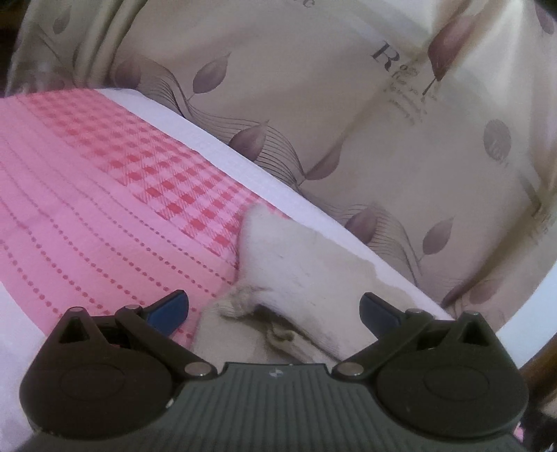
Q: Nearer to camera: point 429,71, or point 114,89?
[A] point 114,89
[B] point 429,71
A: B
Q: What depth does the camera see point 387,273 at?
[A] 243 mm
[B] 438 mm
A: B
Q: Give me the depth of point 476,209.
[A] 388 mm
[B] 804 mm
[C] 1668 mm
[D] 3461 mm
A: A
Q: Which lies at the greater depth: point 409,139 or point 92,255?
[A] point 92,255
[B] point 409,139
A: B
